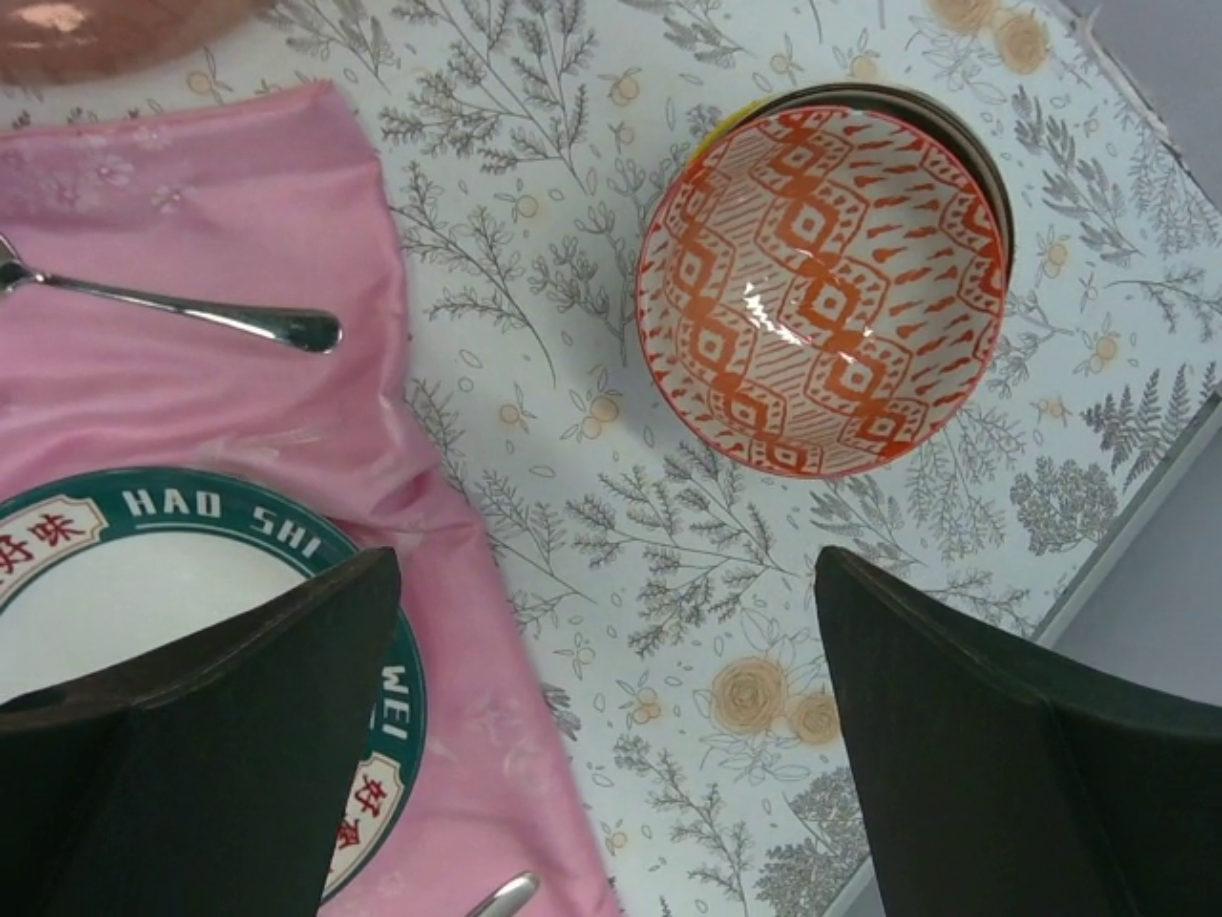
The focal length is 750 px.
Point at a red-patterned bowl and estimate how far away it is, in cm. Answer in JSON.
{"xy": [821, 276], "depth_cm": 28.2}
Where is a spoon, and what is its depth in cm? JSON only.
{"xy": [308, 329], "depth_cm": 30.4}
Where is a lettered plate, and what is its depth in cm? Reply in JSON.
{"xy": [107, 553], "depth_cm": 29.1}
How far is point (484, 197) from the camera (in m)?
0.318
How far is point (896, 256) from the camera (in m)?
0.270
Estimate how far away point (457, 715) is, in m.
0.323
